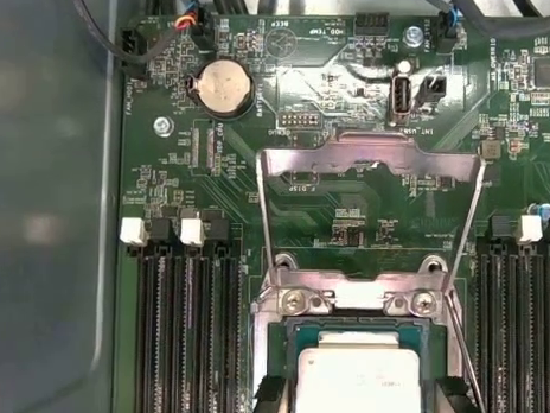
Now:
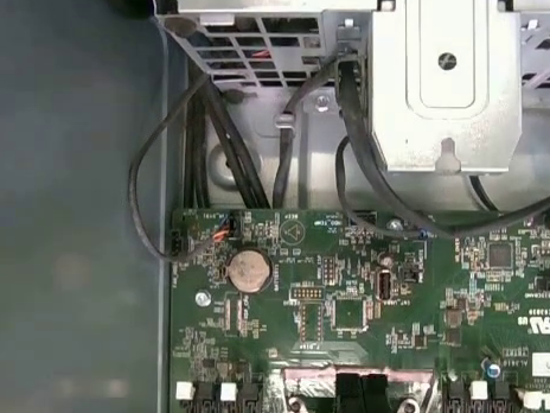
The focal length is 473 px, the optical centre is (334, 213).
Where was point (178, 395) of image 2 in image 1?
[124, 239]
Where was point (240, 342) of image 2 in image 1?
[211, 183]
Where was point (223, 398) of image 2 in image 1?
[185, 239]
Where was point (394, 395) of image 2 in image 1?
[413, 252]
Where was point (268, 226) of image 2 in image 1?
[250, 36]
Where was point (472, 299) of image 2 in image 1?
[513, 128]
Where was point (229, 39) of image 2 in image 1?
out of view
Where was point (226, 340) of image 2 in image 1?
[194, 180]
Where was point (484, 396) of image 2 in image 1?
[536, 236]
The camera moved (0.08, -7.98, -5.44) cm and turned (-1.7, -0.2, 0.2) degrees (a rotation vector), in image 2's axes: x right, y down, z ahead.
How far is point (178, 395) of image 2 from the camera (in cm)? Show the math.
Match in image 1: (124, 239)
Lens distortion: small
Without the rotation = (124, 239) rotated by (1.7, 0.2, -0.2) degrees = (126, 226)
Shift in y = 226 - 395 = -169 px
Pixels from centre = 226 - 213 = 13 px
Depth = (focal length * move down - pixels from centre * move ahead) / shift = (473 * (-7.98) - 13 * (-5.44)) / (-169) = (-3774.54 - (-70.72)) / (-169) = -3703.82 / (-169) = 21.9 cm
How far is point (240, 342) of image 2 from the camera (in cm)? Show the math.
Match in image 1: (211, 183)
Lens distortion: small
Without the rotation = (211, 183) rotated by (1.7, 0.2, -0.2) degrees = (212, 169)
Shift in y = 169 - 342 = -173 px
Pixels from centre = 169 - 213 = -44 px
Depth = (focal length * move down - pixels from centre * move ahead) / shift = (473 * (-7.98) - (-44) * (-5.44)) / (-173) = (-3774.54 - 239.36) / (-173) = -4013.9 / (-173) = 23.2 cm
